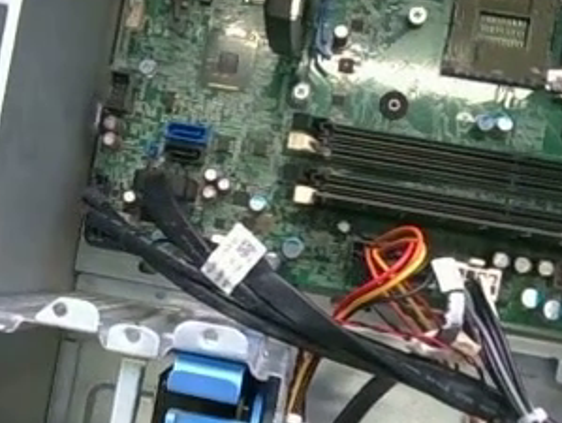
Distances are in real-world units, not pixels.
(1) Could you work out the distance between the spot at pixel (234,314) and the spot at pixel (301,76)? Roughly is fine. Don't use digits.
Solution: twelve centimetres
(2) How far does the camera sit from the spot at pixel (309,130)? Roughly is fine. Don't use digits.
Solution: thirty centimetres
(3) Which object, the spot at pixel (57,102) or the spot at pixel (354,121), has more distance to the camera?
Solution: the spot at pixel (354,121)
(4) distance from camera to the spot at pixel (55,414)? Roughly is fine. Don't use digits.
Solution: thirty-two centimetres
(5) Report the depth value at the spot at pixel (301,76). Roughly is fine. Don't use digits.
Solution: thirty-two centimetres
